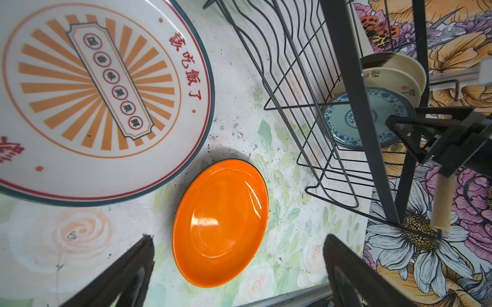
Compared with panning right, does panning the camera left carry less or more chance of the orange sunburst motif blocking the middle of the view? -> more
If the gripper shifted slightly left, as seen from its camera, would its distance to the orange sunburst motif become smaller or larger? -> smaller
